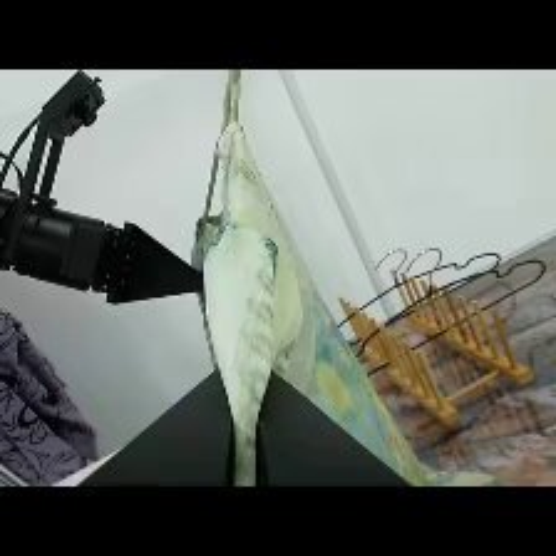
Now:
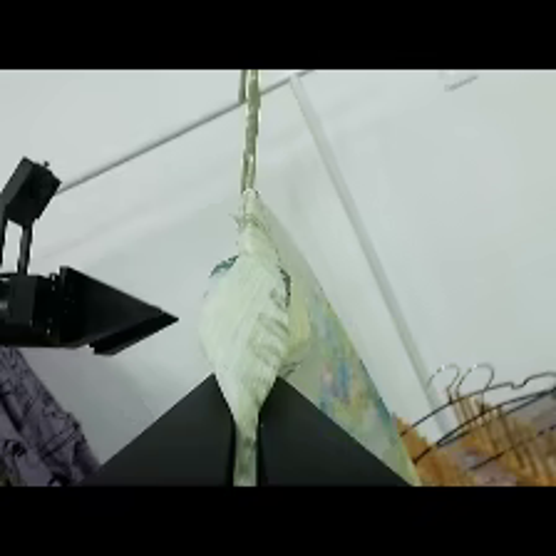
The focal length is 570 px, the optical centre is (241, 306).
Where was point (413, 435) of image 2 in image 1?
[360, 318]
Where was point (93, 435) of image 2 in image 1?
[37, 336]
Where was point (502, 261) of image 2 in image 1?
[451, 138]
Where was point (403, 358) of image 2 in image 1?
[351, 243]
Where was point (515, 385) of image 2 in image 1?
[458, 266]
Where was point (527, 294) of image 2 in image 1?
[474, 172]
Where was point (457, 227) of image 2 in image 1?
[408, 102]
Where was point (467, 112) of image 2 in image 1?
out of view
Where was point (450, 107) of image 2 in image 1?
out of view
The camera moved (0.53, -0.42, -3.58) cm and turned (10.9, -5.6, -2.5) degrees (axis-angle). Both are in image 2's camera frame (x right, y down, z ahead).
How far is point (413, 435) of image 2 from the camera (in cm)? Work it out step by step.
Same point in image 1: (360, 318)
Lens distortion: small
With the camera's turn undone = (360, 318) rotated by (-10.9, 5.6, 2.5) degrees = (420, 437)
Shift in x = 420 − 413 = 7 px, too small to triangulate
Estimated depth ≈ 99.1 cm
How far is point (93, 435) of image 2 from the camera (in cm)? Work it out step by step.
Same point in image 1: (37, 336)
Lens distortion: small
With the camera's turn undone = (37, 336) rotated by (-10.9, 5.6, 2.5) degrees = (90, 437)
Shift in x = 90 − 93 = -3 px, too small to triangulate
Estimated depth ≈ 120.5 cm
